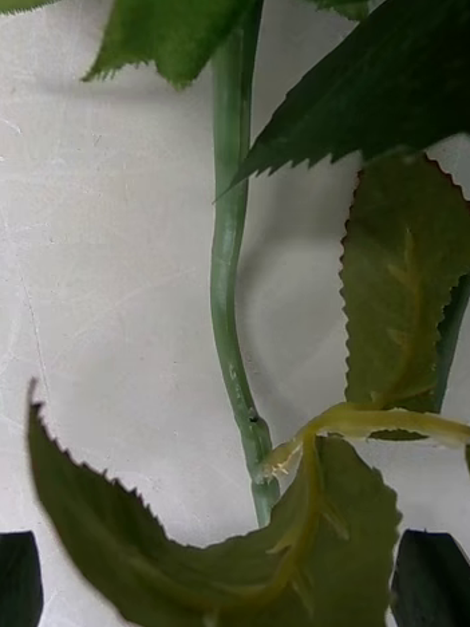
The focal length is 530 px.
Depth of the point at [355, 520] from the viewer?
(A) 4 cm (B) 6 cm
B
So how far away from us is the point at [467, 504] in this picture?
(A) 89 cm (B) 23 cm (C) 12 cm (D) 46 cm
C
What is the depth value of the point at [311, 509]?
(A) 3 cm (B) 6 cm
B
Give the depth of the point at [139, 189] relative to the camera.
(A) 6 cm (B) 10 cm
B
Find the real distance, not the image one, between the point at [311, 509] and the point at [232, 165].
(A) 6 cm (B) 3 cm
A
